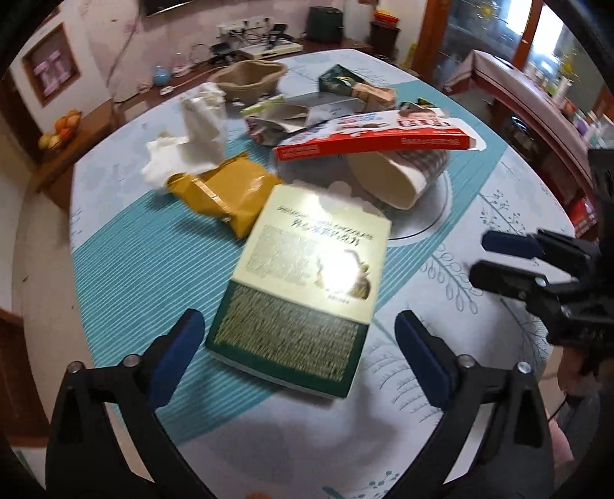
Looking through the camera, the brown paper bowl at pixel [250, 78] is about 0.315 meters away.
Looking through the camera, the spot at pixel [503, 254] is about 0.136 meters away.
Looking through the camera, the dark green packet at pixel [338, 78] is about 0.271 meters away.
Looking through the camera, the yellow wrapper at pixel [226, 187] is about 0.203 meters away.
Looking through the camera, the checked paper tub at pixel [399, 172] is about 0.167 meters away.
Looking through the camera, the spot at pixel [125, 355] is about 0.148 meters away.
